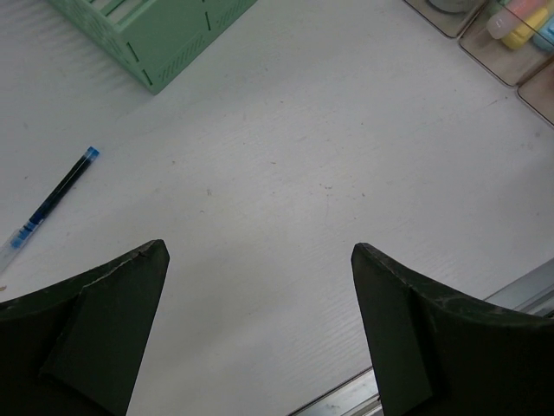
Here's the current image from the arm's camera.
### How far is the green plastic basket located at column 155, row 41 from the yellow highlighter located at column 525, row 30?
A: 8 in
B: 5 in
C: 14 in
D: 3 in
C

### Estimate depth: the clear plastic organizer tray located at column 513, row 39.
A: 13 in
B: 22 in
A

